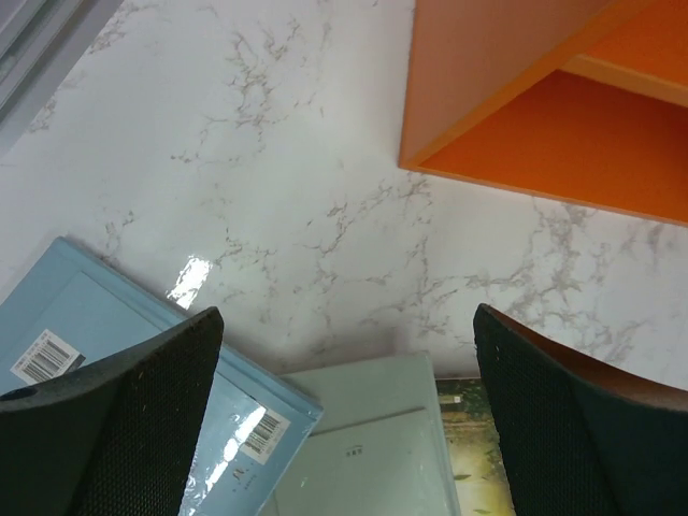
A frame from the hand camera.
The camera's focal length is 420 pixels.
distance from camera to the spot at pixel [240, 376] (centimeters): 28.5
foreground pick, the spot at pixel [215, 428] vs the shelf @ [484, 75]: shelf @ [484, 75]
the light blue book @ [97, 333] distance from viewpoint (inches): 11.1
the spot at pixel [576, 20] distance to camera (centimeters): 16.5
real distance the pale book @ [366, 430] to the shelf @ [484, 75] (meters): 0.243
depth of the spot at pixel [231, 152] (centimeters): 32.6
